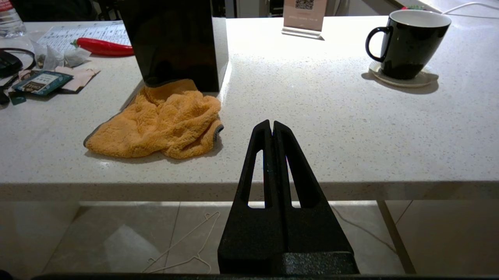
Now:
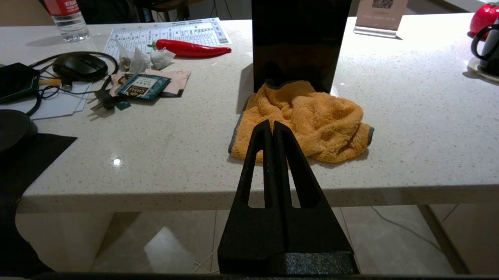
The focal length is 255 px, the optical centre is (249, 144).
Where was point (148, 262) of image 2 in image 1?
[105, 256]
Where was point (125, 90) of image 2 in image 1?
[22, 86]
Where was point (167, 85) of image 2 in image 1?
[67, 82]
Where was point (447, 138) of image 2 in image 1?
[306, 137]
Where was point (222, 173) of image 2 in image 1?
[73, 166]
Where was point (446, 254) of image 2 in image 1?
[399, 256]
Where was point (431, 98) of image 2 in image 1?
[315, 97]
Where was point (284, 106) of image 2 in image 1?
[161, 103]
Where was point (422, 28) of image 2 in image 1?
[350, 29]
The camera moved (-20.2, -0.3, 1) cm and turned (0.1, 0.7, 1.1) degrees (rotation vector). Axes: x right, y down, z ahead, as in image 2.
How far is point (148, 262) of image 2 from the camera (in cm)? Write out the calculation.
Match in image 1: (105, 256)
Lens distortion: small
Corrected for the turn = (105, 256) rotated by (-0.1, -0.7, -1.1) degrees = (103, 260)
Disparity in x = 103 - 148 = -45 px
Pixels from centre = 103 - 249 = -146 px
Depth = (focal length * move right - pixels from centre * move ahead) / disparity = (255 * (-20.2) - (-146) * 1) / (-45) = (-5151 - (-146)) / (-45) = -5005 / (-45) = 111.2 cm
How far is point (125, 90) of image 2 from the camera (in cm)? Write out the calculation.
Match in image 1: (22, 86)
Lens distortion: small
Corrected for the turn = (22, 86) rotated by (-0.1, -0.7, -1.1) degrees = (15, 90)
Disparity in x = 15 - 125 = -110 px
Pixels from centre = 15 - 249 = -234 px
Depth = (focal length * move right - pixels from centre * move ahead) / disparity = (255 * (-20.2) - (-234) * 1) / (-110) = (-5151 - (-234)) / (-110) = -4917 / (-110) = 44.7 cm
